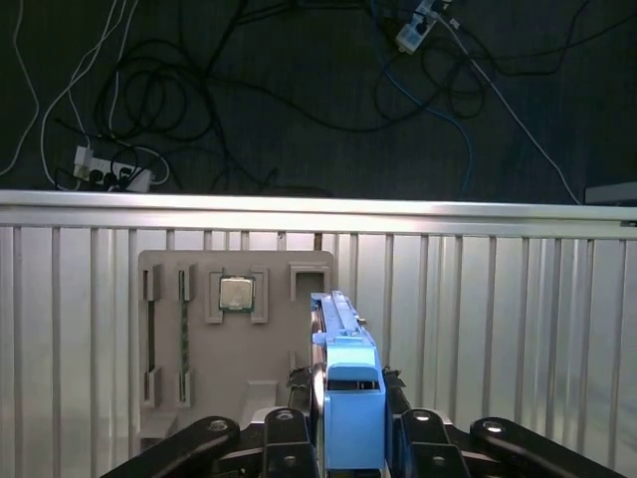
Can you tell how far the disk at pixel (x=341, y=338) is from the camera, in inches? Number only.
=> 6
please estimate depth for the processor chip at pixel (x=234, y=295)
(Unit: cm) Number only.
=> 41
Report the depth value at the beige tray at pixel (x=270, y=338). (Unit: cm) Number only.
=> 42
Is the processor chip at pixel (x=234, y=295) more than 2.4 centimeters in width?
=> yep
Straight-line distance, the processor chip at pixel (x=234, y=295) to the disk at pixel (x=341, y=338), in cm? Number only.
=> 28
